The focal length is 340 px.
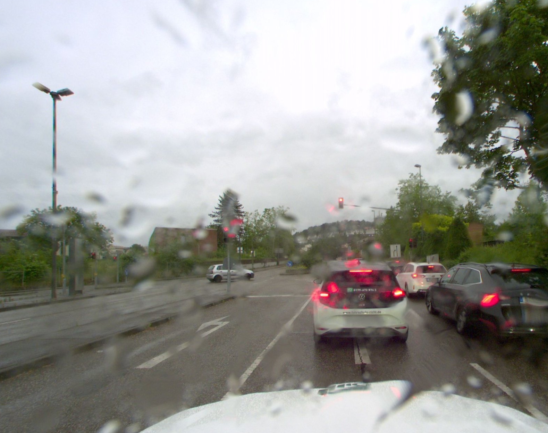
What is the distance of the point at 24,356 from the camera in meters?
5.85

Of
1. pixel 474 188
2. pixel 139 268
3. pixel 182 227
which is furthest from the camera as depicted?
pixel 182 227

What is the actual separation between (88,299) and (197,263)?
1072 inches

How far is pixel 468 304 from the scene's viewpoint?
5.13m

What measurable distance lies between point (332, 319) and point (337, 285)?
1.93 feet

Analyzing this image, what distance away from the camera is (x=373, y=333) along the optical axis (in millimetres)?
5340

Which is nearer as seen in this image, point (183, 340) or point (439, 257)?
point (183, 340)

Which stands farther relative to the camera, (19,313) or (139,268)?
(139,268)

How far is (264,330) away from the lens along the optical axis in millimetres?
7398

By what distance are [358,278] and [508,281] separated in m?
2.48

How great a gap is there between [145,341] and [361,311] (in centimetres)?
442

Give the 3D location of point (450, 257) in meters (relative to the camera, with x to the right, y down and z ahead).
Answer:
(13.40, 2.94, 23.41)

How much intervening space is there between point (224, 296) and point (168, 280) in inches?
1096

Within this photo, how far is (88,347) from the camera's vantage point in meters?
6.58

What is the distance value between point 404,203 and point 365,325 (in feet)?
162

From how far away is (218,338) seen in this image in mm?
6998

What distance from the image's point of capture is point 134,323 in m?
8.50

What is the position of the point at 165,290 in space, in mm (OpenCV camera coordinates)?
(-6533, 4619, 22336)

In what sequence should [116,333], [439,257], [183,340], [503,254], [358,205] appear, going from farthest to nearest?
1. [358,205]
2. [439,257]
3. [503,254]
4. [116,333]
5. [183,340]

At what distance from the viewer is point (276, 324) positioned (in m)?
8.12

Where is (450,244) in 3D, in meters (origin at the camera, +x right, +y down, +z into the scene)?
(13.41, 2.01, 23.56)

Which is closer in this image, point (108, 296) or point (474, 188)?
point (474, 188)

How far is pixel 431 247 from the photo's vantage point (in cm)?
2693
